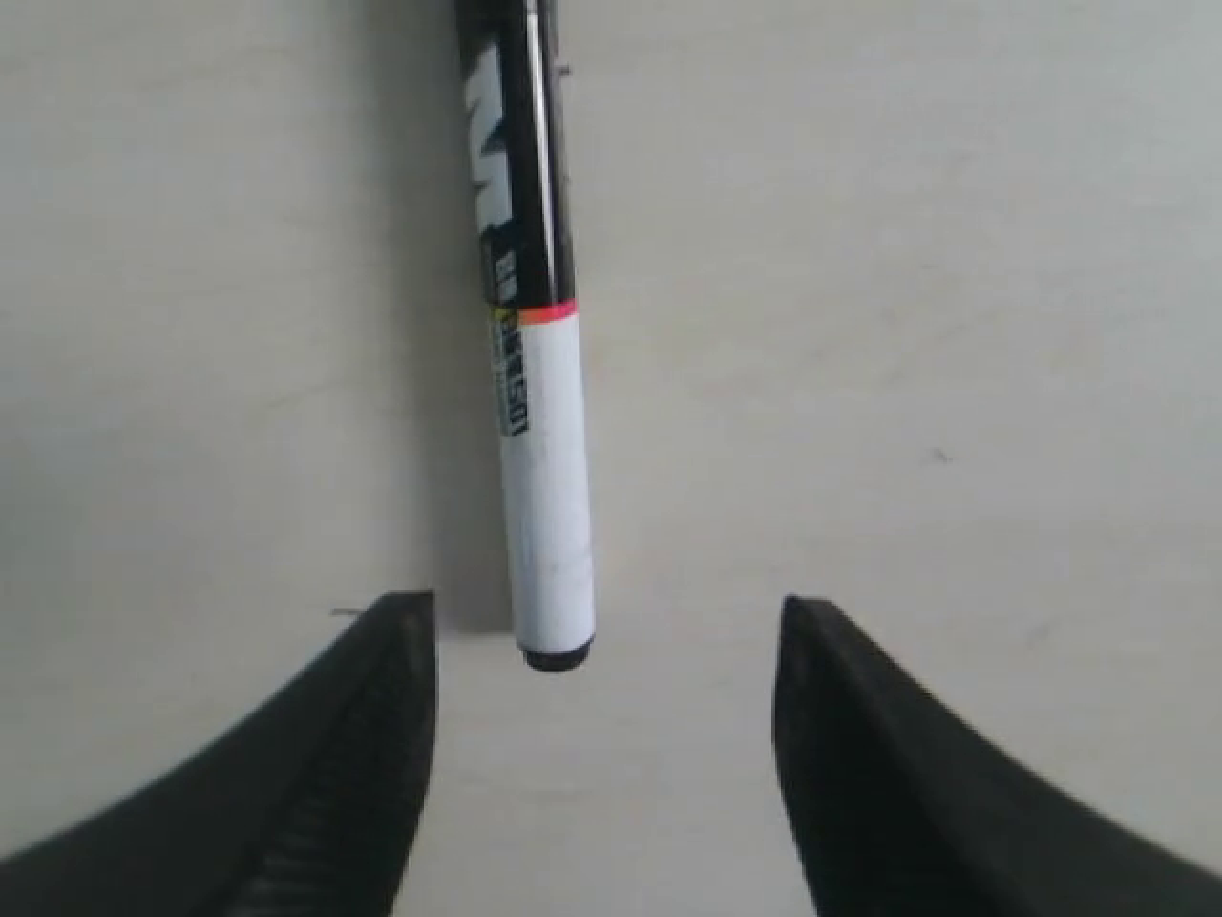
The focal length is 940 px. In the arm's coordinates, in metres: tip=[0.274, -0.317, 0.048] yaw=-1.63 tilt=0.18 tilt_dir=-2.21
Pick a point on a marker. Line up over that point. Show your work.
Marker: at (547, 495)
Where the gripper would land: (579, 490)
Offset right in the image: about -0.006 m
Offset up in the image: about 0.000 m
Image right, in the arm's axes = (cos(yaw), sin(yaw)) = (cos(-1.63), sin(-1.63)) = (-0.059, -0.998)
Image up, in the arm's axes = (-sin(yaw), cos(yaw)) = (0.998, -0.059)
Move = offset right * image right + offset up * image up = -0.006 * (-0.059, -0.998) + 0.000 * (0.998, -0.059) = (0.000, 0.006) m
New position = tip + move = (0.274, -0.317) + (0.000, 0.006) = (0.274, -0.311) m
Distance to move = sqrt(0.000^2 + 0.006^2) = 0.006 m
Already lined up (within 0.02 m)? 0.006 < 0.02, so yes
